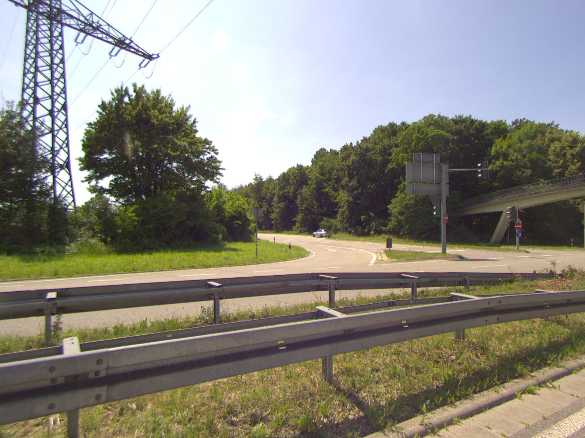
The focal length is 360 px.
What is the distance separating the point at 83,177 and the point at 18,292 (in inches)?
841

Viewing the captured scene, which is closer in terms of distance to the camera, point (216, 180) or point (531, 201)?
point (216, 180)

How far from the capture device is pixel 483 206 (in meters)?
49.4

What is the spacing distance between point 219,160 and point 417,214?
116ft

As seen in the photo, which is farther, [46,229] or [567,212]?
[567,212]

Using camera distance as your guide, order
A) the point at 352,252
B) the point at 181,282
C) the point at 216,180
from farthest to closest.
the point at 216,180, the point at 352,252, the point at 181,282

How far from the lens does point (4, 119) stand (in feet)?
65.6

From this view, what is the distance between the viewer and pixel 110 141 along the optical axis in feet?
83.3

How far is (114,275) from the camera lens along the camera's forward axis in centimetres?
1266

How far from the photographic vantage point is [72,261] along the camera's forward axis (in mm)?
15036

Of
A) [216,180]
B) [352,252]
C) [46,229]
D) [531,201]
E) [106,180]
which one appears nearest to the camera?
[46,229]

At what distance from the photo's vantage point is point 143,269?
14.4m

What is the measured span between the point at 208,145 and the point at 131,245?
37.3ft

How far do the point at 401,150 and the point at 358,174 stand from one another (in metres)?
13.5

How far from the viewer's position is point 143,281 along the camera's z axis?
10746 mm

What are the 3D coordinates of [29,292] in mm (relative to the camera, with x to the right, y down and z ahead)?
(-6535, 1748, 8847)

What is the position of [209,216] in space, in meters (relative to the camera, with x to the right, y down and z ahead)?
(-6.43, -0.15, 27.73)

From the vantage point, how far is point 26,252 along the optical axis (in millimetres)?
16700

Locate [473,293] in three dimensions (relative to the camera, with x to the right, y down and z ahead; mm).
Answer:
(3673, 1458, 7338)

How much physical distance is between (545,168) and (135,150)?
55.0 meters

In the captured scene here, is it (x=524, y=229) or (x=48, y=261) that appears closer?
(x=48, y=261)

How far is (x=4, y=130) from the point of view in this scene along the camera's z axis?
19.1 m

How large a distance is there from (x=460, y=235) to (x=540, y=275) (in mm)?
43622
